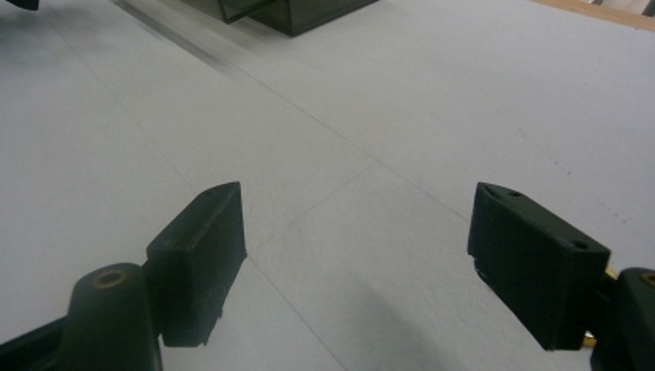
### Is it the spot at pixel (x=281, y=135) or the spot at pixel (x=459, y=271) that's closer to the camera?
The spot at pixel (x=459, y=271), I think.

### For this image, is the spot at pixel (x=573, y=30) less than 50 cm away from the camera? (Y/N)
Y

### Which is closer: the spot at pixel (x=93, y=105), the spot at pixel (x=479, y=146)?
The spot at pixel (x=479, y=146) is closer to the camera.

### Measure the spot at pixel (x=573, y=30) to the spot at pixel (x=291, y=102), straight line. A rough figure will do.
Roughly 27 cm in a straight line.

### So how far away from us is the spot at pixel (x=587, y=156) in this picture? A rough figure will do.
Maybe 20 cm.

### distance the spot at pixel (x=281, y=135) and the spot at pixel (x=587, y=156)
A rough figure will do.
That's roughly 19 cm.

### How far from the camera would you say the spot at pixel (x=291, y=102) is? A rough figure will do.
About 25 cm.

### Between the spot at pixel (x=479, y=146) and the spot at pixel (x=459, y=271), how far is it? A rough figure will do.
Just about 9 cm.

